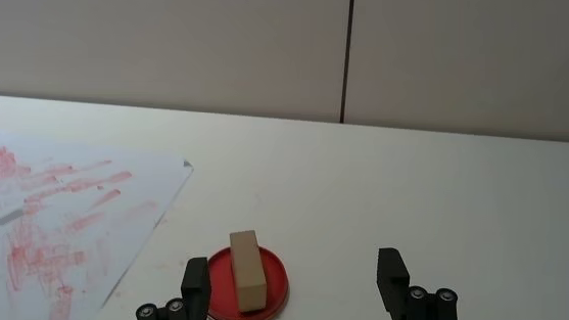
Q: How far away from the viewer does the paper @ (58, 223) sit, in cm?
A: 34.9 cm
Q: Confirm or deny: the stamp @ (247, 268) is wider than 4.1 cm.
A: no
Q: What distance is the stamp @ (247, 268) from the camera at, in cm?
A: 26.0 cm
